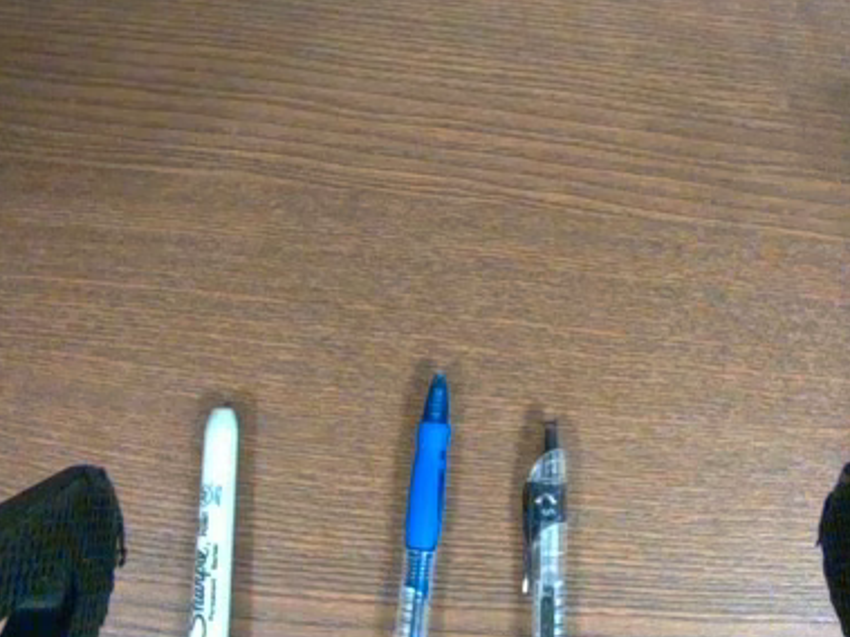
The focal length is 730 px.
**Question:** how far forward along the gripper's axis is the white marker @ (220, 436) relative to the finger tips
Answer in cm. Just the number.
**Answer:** 12.1

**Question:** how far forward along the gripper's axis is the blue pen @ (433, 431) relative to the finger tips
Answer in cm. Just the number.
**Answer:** 12.2

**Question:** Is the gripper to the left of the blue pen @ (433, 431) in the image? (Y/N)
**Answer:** N.

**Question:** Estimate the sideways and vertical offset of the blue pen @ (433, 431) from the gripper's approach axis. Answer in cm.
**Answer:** left by 1.6, down by 9.2

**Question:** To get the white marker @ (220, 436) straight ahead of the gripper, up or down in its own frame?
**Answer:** down

